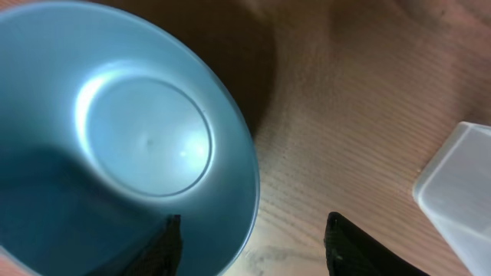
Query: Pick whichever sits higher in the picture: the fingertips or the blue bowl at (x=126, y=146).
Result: the blue bowl at (x=126, y=146)
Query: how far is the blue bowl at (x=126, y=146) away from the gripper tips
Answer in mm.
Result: 132 millimeters
